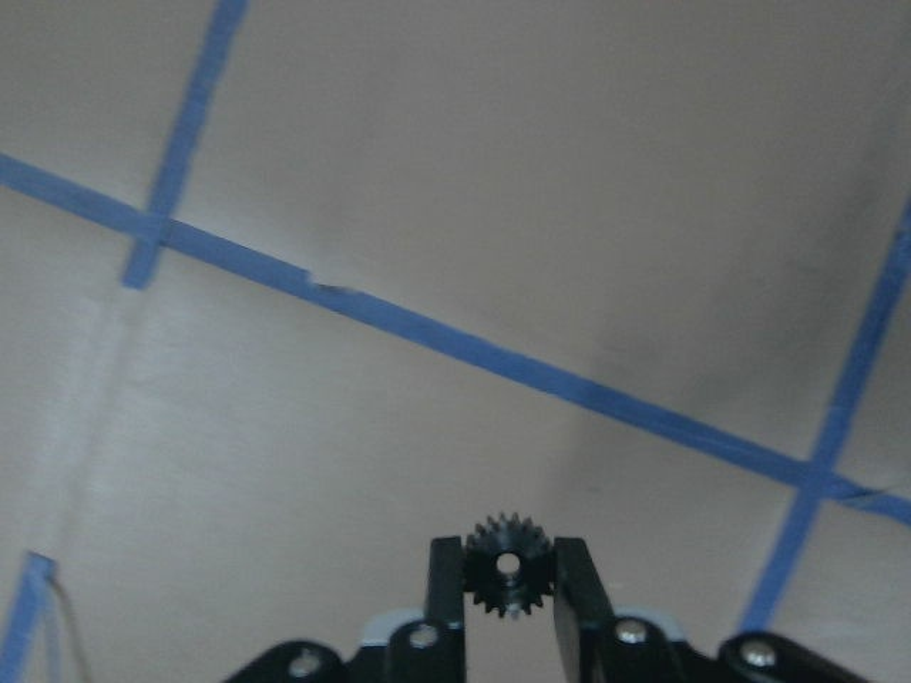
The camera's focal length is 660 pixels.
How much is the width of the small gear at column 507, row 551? 19 mm or so.
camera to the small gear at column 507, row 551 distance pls The small gear at column 507, row 551 sits about 145 mm away.
